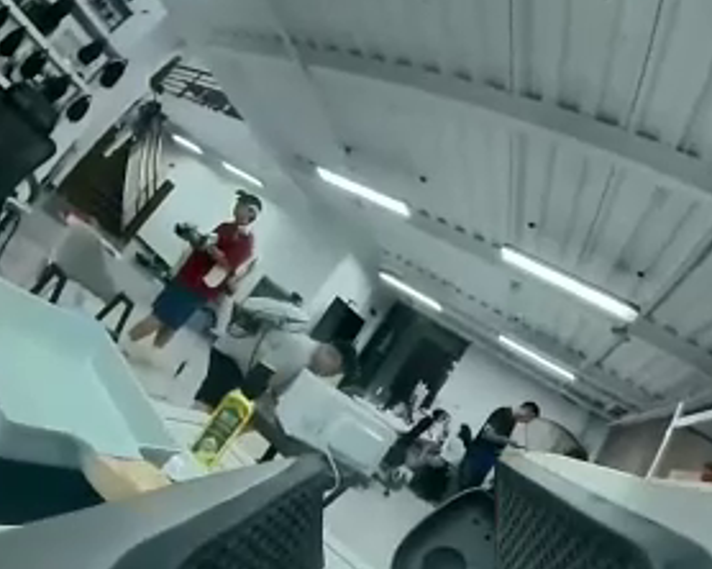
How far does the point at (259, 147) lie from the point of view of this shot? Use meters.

Looks like 4.64 m.

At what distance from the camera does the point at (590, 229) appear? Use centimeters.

Roughly 264 cm from the viewpoint.

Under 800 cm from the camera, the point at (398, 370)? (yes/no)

yes

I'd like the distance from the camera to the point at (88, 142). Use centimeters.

Depth: 415 cm.

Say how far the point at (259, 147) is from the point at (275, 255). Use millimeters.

Best guess: 1360 mm.

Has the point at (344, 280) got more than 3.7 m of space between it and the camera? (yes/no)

yes

